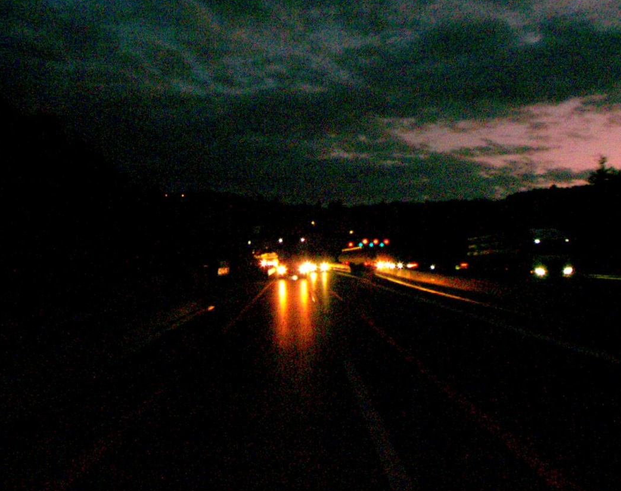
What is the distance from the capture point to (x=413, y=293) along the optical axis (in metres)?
24.0

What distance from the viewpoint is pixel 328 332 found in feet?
40.2

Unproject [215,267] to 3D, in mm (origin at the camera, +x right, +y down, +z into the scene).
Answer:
(-10972, 2658, 62487)

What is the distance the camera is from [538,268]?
131ft

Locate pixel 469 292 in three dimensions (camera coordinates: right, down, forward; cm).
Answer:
(533, 159, 1824)

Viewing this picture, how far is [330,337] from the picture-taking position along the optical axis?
11437 mm

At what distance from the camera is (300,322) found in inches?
562

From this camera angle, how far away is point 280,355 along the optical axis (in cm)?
939

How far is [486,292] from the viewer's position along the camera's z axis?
1664cm

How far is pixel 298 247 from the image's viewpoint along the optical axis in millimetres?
48284

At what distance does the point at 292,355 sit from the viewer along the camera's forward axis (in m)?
9.35

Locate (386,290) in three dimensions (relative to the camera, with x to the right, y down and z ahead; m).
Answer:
(3.70, 2.24, 26.43)
